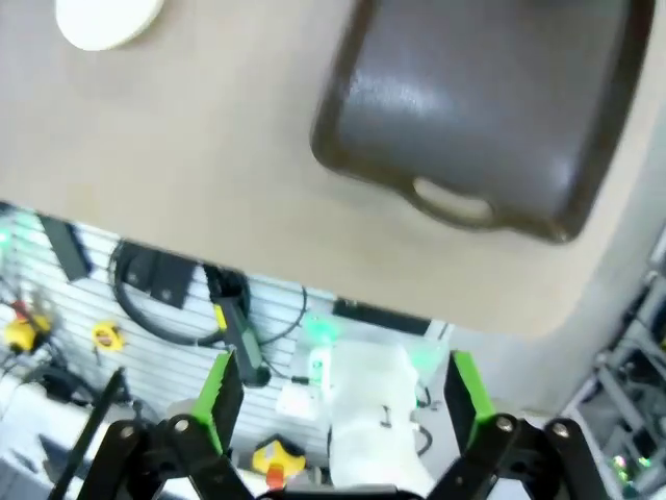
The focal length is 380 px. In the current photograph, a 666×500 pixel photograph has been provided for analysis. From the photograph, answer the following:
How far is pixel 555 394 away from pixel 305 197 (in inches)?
77.60

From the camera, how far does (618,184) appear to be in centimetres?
33.0

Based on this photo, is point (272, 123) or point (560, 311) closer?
point (272, 123)

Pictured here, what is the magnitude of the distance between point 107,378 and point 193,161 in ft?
1.890

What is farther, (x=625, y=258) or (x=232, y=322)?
(x=625, y=258)

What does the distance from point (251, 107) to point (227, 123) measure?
0.026 meters

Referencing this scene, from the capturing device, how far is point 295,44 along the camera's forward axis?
28.5cm

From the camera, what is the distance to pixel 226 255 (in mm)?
373

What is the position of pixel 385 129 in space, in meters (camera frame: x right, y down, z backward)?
(0.045, -0.112, -0.314)

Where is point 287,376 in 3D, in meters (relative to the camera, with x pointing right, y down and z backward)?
(-0.078, 0.200, -0.613)

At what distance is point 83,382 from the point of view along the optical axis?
624 millimetres

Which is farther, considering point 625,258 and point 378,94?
point 625,258

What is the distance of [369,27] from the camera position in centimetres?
27.5

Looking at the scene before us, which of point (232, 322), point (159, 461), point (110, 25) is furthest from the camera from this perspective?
point (232, 322)

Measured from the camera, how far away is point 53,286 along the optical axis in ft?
1.860

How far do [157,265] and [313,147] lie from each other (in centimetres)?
35.3

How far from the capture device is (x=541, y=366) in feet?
5.228

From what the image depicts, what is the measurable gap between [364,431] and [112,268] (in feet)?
1.472

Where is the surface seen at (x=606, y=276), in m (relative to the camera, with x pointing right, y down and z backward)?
(1.227, 0.084, -1.386)

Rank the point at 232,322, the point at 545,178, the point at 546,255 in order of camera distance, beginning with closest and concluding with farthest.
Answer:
the point at 545,178
the point at 546,255
the point at 232,322

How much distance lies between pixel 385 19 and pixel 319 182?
0.159 metres

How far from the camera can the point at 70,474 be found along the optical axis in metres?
0.356

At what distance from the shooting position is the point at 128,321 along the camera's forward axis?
59.3cm
